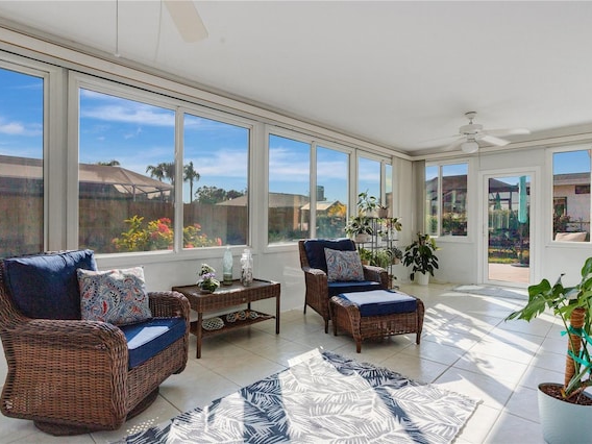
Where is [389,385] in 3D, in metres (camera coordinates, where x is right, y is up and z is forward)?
(0.66, -1.15, 2.52)

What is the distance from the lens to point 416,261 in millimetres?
6490

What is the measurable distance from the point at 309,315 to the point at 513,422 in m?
2.55

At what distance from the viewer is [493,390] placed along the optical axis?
2.45 metres

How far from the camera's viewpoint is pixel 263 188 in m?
4.32

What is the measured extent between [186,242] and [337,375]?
1958mm

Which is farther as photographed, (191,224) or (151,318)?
(191,224)

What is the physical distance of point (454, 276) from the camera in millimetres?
6525

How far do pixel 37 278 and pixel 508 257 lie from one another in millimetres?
6459

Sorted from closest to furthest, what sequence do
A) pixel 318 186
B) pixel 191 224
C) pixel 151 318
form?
pixel 151 318, pixel 191 224, pixel 318 186

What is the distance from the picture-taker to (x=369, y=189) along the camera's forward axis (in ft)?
20.1

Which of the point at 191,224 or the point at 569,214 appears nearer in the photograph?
the point at 191,224

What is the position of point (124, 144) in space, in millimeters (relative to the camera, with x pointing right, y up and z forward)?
(-1543, 699, 3208)

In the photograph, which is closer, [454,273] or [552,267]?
[552,267]

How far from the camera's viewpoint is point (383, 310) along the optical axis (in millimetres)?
3208

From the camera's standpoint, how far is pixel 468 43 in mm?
2733

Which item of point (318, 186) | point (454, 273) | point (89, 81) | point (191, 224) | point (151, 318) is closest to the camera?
point (151, 318)

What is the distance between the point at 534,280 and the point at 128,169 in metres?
6.01

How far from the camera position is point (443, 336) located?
358 cm

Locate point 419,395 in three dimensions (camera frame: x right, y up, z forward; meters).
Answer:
(0.82, -1.15, 2.37)

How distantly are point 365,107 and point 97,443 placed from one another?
3992 millimetres

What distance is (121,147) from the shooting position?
3.19 metres

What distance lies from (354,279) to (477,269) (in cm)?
333
